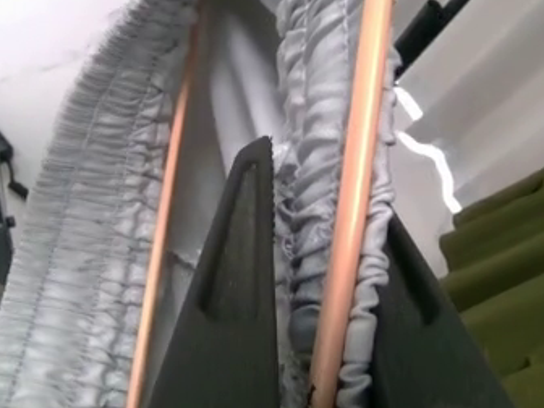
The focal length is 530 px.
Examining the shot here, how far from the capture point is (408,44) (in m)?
0.774

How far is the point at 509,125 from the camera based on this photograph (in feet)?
4.689

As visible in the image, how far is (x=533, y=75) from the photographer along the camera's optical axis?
134.2 cm

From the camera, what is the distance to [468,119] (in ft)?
5.044

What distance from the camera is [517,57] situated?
1.360 meters

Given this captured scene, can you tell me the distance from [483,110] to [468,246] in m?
0.777

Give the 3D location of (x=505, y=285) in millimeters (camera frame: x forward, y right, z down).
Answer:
(710, 313, 108)

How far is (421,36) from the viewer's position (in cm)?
76.1

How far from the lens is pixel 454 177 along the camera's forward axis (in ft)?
5.320

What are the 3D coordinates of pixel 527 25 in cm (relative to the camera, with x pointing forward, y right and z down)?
(132.0, 65.2, -45.8)

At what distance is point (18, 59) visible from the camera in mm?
1248

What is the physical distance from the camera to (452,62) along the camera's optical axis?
1556 mm

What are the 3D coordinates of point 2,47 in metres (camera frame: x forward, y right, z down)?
(1.242, -0.668, -0.388)

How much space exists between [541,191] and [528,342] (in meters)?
0.248
